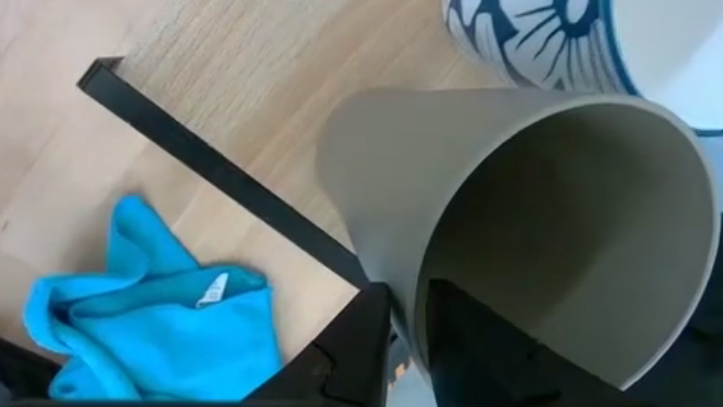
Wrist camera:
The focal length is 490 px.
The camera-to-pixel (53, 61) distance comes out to 30 centimetres.
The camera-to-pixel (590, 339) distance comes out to 12 centimetres.
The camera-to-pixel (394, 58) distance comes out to 22 centimetres.
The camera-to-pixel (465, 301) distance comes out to 9 centimetres.
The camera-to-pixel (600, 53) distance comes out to 13 centimetres.
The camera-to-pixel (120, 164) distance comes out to 33 centimetres.
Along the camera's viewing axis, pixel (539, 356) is 7 centimetres out.
